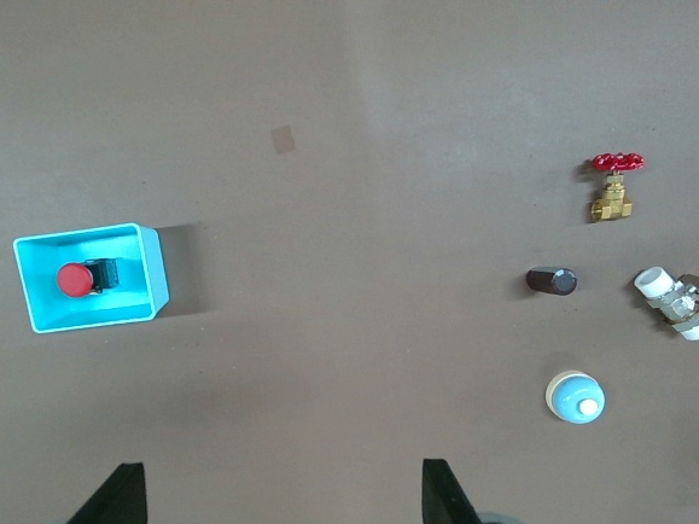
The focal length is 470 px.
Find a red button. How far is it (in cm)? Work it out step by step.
Pixel: (75, 278)
Edges: (57, 280), (92, 280)
Size in the image = 92 - 57 = 35 px
Physical size ≈ 3.8 cm
Depth = focal length · physical size / size in the image = 470 · 3.8 / 35 = 51.0 cm
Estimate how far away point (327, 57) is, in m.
0.537
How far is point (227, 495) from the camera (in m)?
0.632
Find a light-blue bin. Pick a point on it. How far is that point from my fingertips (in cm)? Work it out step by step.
Where the fingertips would meet: pixel (287, 471), depth ≈ 16.4 cm
Light-blue bin: pixel (147, 277), depth ≈ 51.9 cm
Ahead = object depth - fingertip depth = 51.9 - 16.4 = 35.5 cm
Right of the fingertips ≈ -17.7 cm
Down from the fingertips ≈ -8.2 cm
Total distance = √(ahead² + right² + down²) = √(35.5² + (-17.7)² + (-8.2)²) = 40.5 cm
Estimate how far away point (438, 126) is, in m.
0.547
